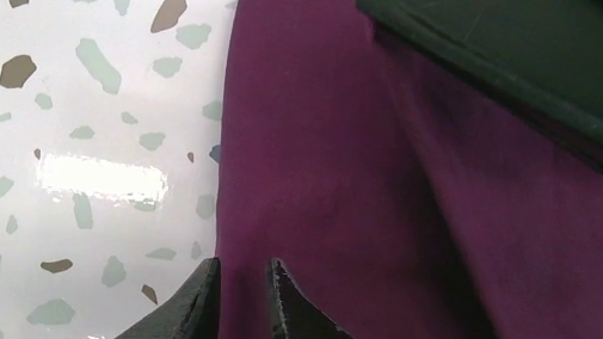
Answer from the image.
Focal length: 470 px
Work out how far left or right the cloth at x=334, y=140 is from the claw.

right 40 mm

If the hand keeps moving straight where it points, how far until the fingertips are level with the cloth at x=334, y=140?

about 85 mm

